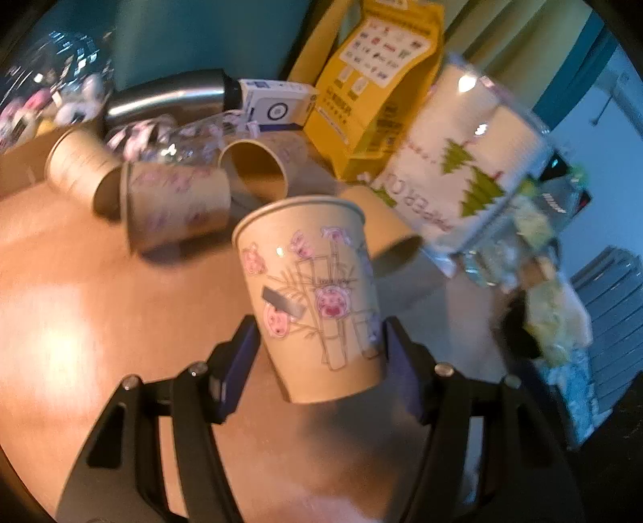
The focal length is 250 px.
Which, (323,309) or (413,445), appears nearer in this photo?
(323,309)

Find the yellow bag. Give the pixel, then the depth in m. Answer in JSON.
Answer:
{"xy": [374, 77], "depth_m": 0.223}

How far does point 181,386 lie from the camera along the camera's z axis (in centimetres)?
6.3

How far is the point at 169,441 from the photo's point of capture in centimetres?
10.6

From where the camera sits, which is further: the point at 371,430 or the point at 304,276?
the point at 371,430

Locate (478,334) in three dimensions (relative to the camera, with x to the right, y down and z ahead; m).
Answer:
(0.207, 0.097, 0.264)

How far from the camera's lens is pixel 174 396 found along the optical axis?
0.06 metres

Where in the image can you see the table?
[80,306]

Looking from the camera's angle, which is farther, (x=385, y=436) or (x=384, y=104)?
(x=384, y=104)

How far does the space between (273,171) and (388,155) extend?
0.16m

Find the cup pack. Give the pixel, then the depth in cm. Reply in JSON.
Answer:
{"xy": [462, 169], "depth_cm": 21.8}

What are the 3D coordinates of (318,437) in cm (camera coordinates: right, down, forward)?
(-0.1, 12.8, 14.6)

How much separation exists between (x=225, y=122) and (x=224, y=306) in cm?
17.9

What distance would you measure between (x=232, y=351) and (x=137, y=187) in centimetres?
12.5

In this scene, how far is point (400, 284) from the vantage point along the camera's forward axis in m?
0.26

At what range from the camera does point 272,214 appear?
0.325ft

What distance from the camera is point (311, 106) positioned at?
1.065ft

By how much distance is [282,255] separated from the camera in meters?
0.10

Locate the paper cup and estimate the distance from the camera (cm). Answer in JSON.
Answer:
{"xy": [312, 298], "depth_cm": 9.5}

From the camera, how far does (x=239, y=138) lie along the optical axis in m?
0.22

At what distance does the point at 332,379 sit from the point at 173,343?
0.12 meters
